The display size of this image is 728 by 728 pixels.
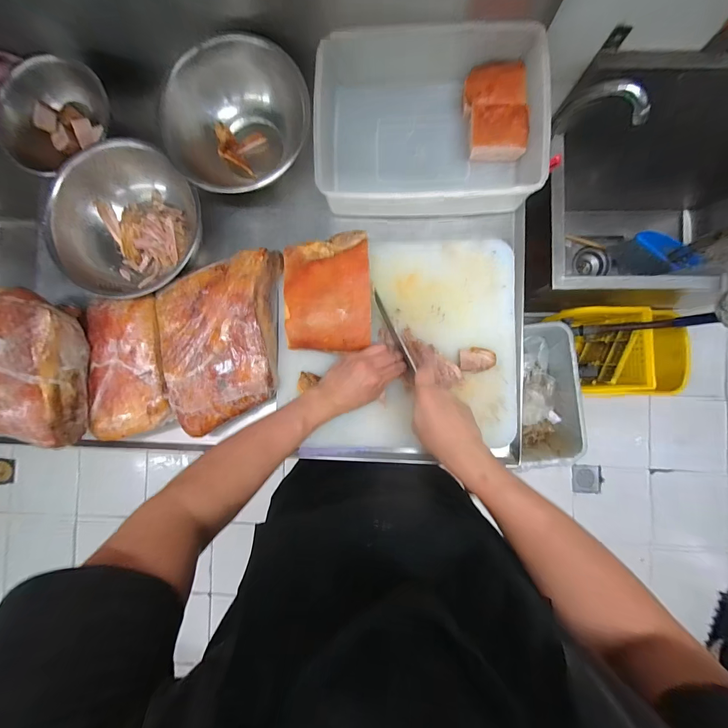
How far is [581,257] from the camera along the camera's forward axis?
3.787 ft

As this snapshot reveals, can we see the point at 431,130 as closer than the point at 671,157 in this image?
Yes

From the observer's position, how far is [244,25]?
0.568 metres

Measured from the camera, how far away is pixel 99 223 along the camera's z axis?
1.876 feet

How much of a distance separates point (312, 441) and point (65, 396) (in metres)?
0.374

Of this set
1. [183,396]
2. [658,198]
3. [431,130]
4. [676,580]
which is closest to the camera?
[183,396]

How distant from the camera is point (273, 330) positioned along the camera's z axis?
55.3 cm

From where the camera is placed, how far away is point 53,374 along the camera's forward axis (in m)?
0.475

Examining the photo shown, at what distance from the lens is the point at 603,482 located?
1358 millimetres

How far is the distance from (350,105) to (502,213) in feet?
1.070

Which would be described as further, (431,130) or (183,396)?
(431,130)

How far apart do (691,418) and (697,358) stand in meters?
0.252

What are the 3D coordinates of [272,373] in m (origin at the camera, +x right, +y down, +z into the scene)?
(-0.148, 0.014, 0.539)

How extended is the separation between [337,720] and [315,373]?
0.431m

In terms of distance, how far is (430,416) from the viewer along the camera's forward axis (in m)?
0.441

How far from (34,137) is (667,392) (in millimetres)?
1686

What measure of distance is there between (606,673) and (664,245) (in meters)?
1.138

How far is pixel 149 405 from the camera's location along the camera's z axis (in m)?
0.530

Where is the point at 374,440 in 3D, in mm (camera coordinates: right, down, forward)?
(18, 135, 592)

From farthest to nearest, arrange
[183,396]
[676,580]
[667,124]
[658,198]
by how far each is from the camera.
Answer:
1. [676,580]
2. [658,198]
3. [667,124]
4. [183,396]

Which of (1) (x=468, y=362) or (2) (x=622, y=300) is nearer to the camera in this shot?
(1) (x=468, y=362)

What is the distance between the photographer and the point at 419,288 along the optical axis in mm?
564

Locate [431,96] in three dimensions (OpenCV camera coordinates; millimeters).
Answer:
(120, -478, 597)
